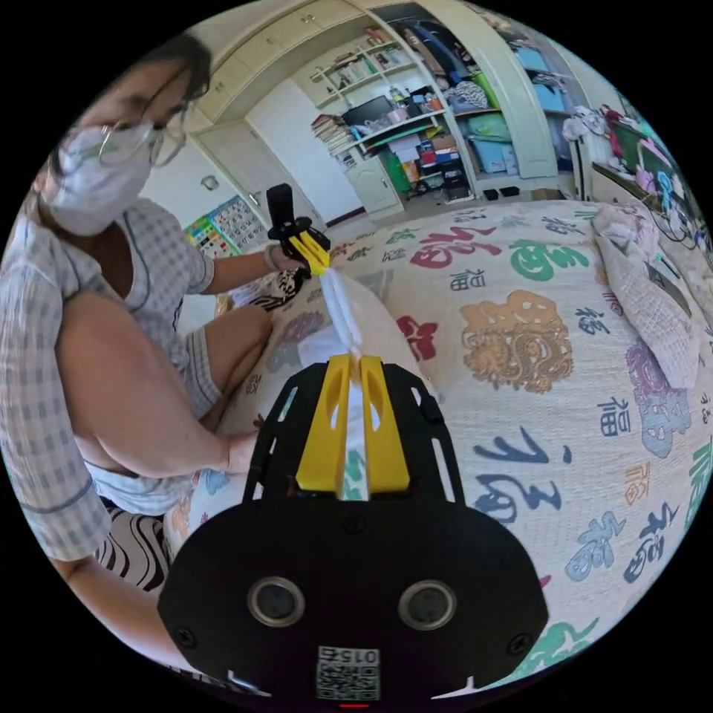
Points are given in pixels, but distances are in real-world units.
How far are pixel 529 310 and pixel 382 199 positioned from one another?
2160 millimetres

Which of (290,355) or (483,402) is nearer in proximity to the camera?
(483,402)

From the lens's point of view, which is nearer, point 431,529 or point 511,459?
point 431,529

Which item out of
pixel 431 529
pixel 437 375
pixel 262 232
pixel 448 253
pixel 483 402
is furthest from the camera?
pixel 262 232

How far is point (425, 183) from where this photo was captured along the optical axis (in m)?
1.751

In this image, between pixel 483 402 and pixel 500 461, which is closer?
pixel 500 461

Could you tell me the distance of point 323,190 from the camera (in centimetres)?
220.4

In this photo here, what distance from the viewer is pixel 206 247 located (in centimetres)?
139.8

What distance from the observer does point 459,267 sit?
0.370 m

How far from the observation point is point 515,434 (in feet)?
0.610

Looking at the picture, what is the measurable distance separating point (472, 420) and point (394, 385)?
18.1 centimetres

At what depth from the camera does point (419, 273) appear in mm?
416

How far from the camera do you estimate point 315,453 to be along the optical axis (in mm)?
67

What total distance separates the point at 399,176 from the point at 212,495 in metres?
2.620

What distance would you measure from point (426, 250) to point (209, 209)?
213.3cm

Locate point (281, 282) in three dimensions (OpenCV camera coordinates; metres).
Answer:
(-0.263, -0.274, 0.659)

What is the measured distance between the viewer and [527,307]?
0.257m

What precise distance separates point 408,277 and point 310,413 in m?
0.422

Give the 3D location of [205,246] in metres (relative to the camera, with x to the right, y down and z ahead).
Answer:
(-1.357, -1.028, 1.386)

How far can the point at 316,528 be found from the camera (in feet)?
0.140

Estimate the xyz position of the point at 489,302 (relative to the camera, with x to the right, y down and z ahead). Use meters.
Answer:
(0.217, -0.099, 0.297)

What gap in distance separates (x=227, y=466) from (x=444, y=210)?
7.159ft

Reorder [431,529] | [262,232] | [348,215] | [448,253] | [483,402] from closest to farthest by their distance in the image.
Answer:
[431,529], [483,402], [448,253], [262,232], [348,215]
